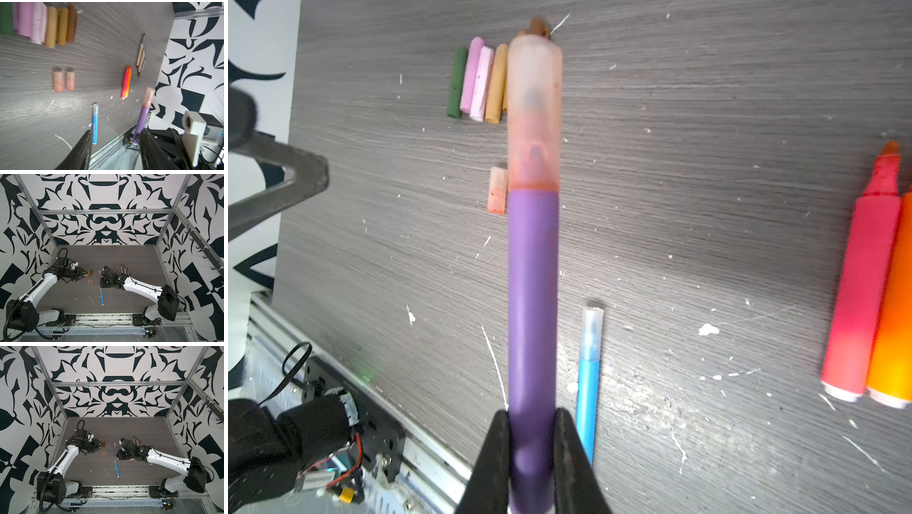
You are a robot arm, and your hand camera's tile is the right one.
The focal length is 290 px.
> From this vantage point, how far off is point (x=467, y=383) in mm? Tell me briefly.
Depth: 275 millimetres.
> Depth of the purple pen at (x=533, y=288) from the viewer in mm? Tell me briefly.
About 80 millimetres.
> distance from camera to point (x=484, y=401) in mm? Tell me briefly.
Looks like 267 millimetres.
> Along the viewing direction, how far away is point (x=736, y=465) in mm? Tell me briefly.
I'd estimate 194 millimetres.
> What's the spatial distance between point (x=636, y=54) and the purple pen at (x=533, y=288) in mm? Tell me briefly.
Roughly 203 millimetres in a straight line.
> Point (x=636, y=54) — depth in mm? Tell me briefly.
Close to 213 millimetres.
